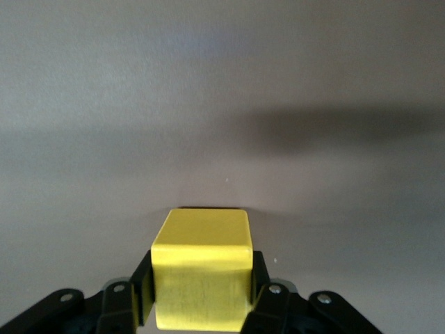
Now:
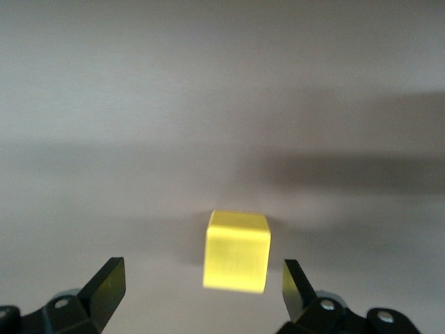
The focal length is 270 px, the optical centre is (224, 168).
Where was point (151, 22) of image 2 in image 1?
out of view
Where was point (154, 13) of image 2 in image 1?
out of view
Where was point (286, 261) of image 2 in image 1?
on the gripper
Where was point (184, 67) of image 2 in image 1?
out of view
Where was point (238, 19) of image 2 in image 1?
out of view
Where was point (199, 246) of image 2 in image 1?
hidden
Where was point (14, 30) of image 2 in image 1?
out of view
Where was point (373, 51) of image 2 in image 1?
out of view
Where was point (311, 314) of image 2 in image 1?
on the gripper
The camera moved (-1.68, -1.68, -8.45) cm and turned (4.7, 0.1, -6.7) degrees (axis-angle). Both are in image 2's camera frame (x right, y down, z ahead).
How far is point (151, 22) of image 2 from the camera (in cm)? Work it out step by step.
In image 1: out of view, so can't triangulate
Depth by eye ≈ 24.0 cm
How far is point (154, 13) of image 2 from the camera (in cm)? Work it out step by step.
In image 1: out of view, so can't triangulate
Depth by eye ≈ 23.9 cm
